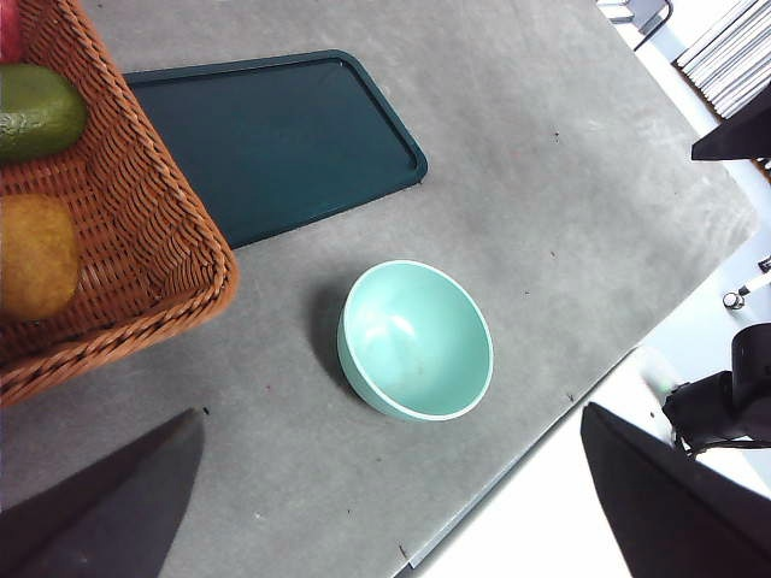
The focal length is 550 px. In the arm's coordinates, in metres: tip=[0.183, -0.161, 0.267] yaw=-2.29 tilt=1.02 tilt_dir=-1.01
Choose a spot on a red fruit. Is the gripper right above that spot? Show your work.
Red fruit: at (6, 29)
Where the gripper would land: (214, 570)
Offset right in the picture: about -0.184 m
Offset up in the picture: about 0.265 m
Picture right, in the arm's axes = (cos(yaw), sin(yaw)) = (cos(-2.29), sin(-2.29)) = (-0.659, -0.752)
Picture up, in the arm's axes = (-sin(yaw), cos(yaw)) = (0.752, -0.659)
Move = offset right * picture right + offset up * picture up = -0.184 * (-0.659, -0.752) + 0.265 * (0.752, -0.659) = (0.321, -0.036) m
New position = tip + move = (0.183, -0.161) + (0.321, -0.036) = (0.504, -0.197) m
Distance to move = sqrt(0.321^2 + (-0.036)^2) = 0.323 m
Lined up (within 0.02 m)? 0.323 >= 0.02, so no
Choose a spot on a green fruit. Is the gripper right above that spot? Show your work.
Green fruit: at (43, 113)
Where the gripper would land: (214, 570)
Offset right in the picture: about -0.152 m
Offset up in the picture: about 0.226 m
Picture right, in the arm's axes = (cos(yaw), sin(yaw)) = (cos(-2.29), sin(-2.29)) = (-0.659, -0.752)
Picture up, in the arm's axes = (-sin(yaw), cos(yaw)) = (0.752, -0.659)
Move = offset right * picture right + offset up * picture up = -0.152 * (-0.659, -0.752) + 0.226 * (0.752, -0.659) = (0.270, -0.035) m
New position = tip + move = (0.183, -0.161) + (0.270, -0.035) = (0.453, -0.196) m
Distance to move = sqrt(0.270^2 + (-0.035)^2) = 0.272 m
Lined up (within 0.02 m)? 0.272 >= 0.02, so no
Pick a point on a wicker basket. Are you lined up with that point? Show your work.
Wicker basket: at (159, 271)
Where the gripper would land: (214, 570)
Offset right in the picture: about -0.069 m
Offset up in the picture: about 0.165 m
Picture right, in the arm's axes = (cos(yaw), sin(yaw)) = (cos(-2.29), sin(-2.29)) = (-0.659, -0.752)
Picture up, in the arm's axes = (-sin(yaw), cos(yaw)) = (0.752, -0.659)
Move = offset right * picture right + offset up * picture up = -0.069 * (-0.659, -0.752) + 0.165 * (0.752, -0.659) = (0.170, -0.057) m
New position = tip + move = (0.183, -0.161) + (0.170, -0.057) = (0.353, -0.218) m
Distance to move = sqrt(0.170^2 + (-0.057)^2) = 0.179 m
Lined up (within 0.02 m)? 0.179 >= 0.02, so no
